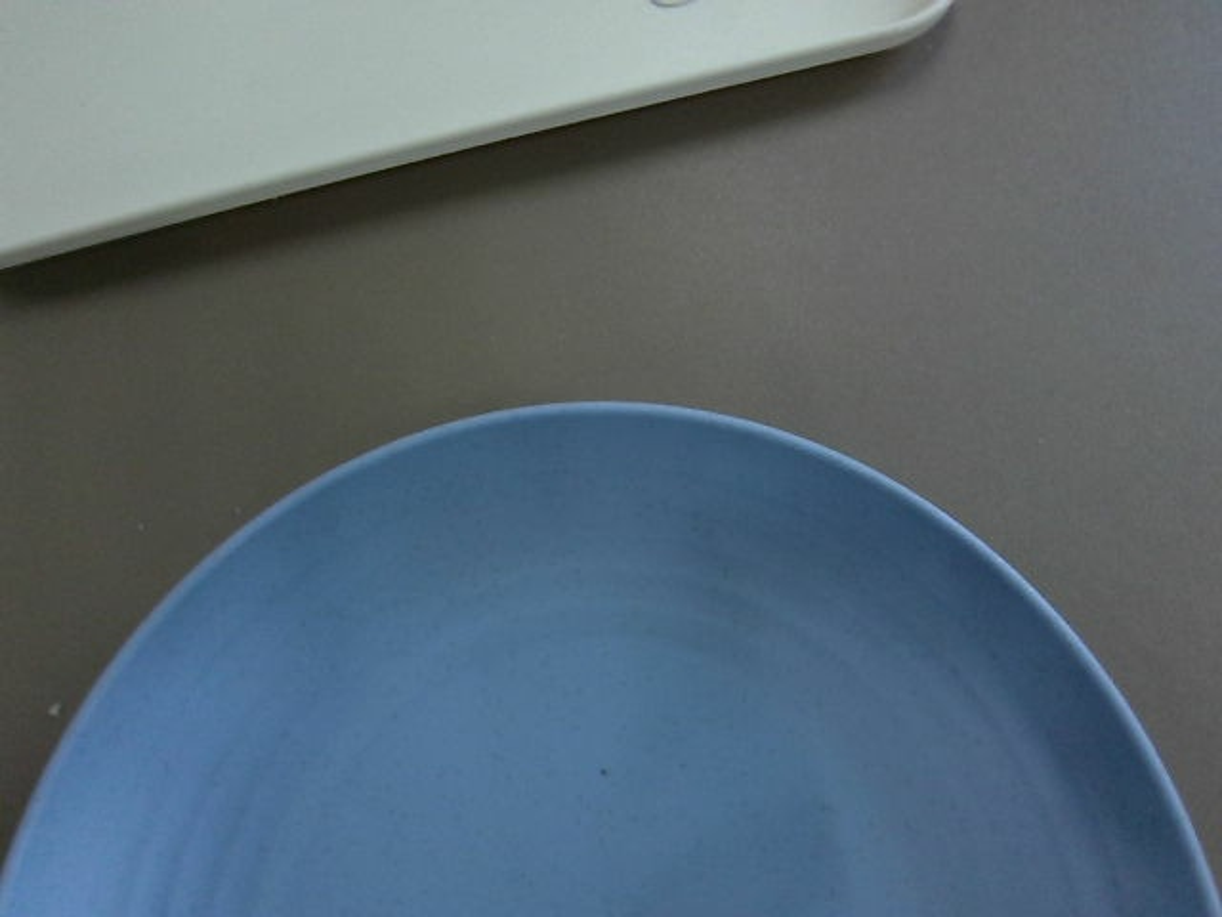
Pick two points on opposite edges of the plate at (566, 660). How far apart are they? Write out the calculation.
Physical size ~ 18.7 cm
Edge pixels: (117, 660), (1091, 660)
Size in pixels = 1091 - 117 = 974 px
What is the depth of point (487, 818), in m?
0.19
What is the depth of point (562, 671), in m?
0.20
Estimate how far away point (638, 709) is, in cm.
19.2
